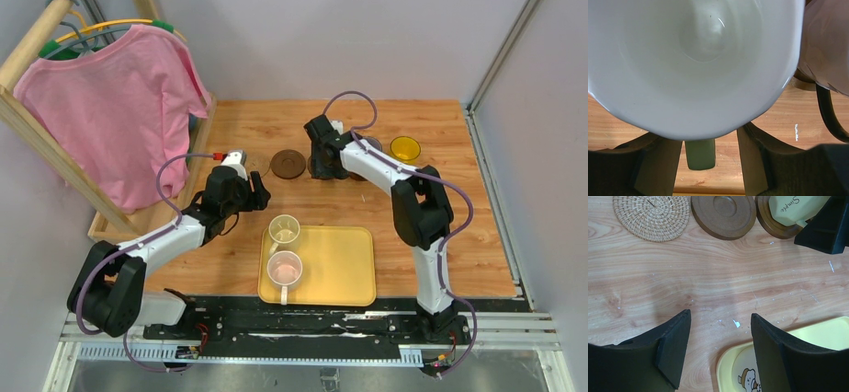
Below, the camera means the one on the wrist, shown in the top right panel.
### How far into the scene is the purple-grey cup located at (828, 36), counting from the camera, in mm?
95 mm

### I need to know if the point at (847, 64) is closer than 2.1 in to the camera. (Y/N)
N

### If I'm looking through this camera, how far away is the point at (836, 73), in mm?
94 mm

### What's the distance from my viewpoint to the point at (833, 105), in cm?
19.2 cm

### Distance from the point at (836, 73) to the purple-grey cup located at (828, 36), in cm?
2.3 cm

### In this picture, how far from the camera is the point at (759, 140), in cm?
8.4 cm

